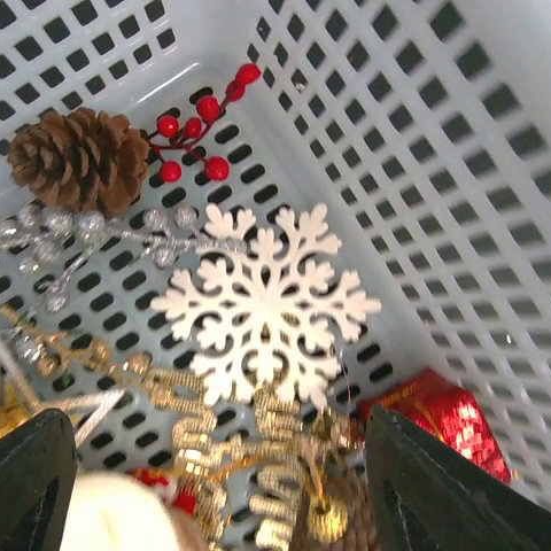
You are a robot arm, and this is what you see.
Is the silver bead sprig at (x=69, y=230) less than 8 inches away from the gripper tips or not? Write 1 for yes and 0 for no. 1
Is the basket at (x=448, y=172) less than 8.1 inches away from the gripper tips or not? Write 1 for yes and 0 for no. 1
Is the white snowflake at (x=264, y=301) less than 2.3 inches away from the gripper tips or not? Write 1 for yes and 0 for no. 0
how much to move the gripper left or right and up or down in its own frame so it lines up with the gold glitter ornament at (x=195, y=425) 0.4 inches to the left, then 2.3 inches down
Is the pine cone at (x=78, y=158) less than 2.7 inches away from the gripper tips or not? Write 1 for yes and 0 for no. 0
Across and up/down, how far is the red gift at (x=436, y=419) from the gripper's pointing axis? 2.7 inches to the right, then 1.3 inches down
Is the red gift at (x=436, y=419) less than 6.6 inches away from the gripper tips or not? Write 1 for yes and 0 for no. 1
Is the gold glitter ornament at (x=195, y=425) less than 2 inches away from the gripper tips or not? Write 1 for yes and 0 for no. 0
